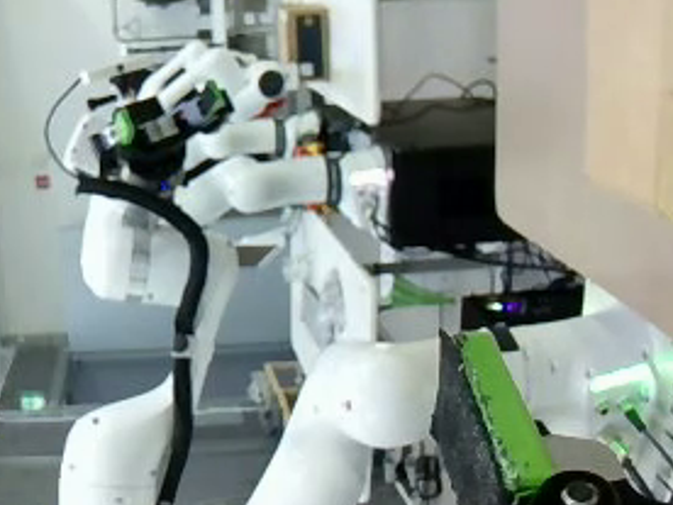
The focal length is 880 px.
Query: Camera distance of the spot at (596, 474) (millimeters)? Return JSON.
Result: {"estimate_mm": 111}
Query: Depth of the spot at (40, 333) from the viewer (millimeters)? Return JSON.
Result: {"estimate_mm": 5731}
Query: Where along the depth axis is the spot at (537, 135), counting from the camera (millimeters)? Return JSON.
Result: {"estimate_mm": 985}
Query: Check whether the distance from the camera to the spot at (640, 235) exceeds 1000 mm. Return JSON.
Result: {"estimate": false}
